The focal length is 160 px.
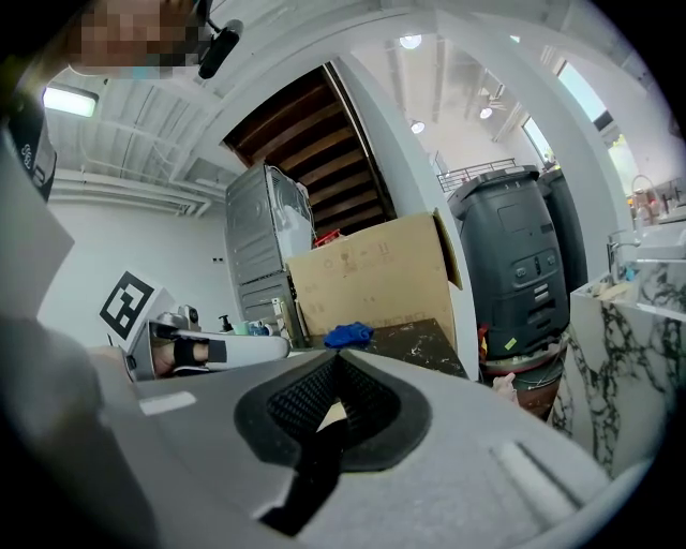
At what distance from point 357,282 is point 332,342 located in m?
0.195

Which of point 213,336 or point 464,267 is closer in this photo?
point 213,336

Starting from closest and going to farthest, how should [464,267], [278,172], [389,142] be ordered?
[464,267] → [389,142] → [278,172]

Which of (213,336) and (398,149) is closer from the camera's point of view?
(213,336)

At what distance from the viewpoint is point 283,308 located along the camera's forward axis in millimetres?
555

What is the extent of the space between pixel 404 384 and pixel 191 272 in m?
2.722

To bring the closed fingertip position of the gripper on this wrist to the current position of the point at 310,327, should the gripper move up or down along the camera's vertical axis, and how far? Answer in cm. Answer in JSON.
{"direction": "down", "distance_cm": 15.7}

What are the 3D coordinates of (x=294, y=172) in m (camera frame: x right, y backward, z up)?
(-0.553, -1.675, 1.167)

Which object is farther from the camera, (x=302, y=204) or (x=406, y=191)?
(x=302, y=204)

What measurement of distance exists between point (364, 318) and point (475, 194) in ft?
2.526

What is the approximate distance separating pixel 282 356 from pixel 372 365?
0.103m

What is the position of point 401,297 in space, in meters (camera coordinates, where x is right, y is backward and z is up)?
(0.181, -0.469, -0.077)

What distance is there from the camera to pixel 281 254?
0.929 metres

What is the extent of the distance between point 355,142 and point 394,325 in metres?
1.804

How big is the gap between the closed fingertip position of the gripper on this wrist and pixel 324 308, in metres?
0.459

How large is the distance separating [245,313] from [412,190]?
4.275 ft

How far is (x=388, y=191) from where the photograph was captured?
2166 millimetres

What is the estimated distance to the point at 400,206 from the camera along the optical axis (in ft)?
4.954

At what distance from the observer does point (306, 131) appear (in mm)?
1280

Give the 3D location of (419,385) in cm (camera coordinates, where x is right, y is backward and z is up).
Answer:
(3.4, -5.8, -4.9)

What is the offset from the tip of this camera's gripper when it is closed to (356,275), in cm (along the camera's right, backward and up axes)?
(5.3, -39.3, 4.4)

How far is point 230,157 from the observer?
4.483 ft

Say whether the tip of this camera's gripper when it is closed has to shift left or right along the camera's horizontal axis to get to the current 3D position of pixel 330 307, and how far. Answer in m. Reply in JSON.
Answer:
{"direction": "left", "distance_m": 0.031}

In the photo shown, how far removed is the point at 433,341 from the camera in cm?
30.0

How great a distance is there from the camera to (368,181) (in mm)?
1765

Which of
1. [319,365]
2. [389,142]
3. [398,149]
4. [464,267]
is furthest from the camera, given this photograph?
[389,142]

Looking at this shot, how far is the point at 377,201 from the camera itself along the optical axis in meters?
1.992
